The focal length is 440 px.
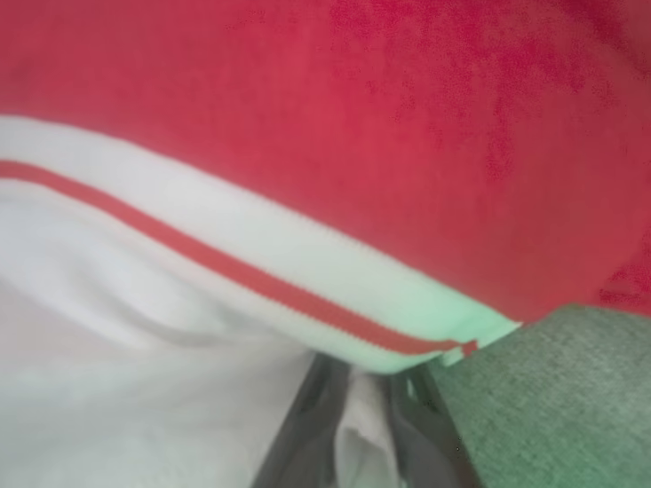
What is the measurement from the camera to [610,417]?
0.284ft

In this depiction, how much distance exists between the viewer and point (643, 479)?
83mm

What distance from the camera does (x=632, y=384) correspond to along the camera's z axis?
0.088 metres

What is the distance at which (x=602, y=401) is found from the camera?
0.287ft

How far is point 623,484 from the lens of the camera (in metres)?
0.084

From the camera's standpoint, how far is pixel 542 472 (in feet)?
0.281

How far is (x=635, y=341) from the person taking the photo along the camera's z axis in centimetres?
9.0

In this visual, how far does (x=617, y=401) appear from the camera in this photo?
0.286 feet
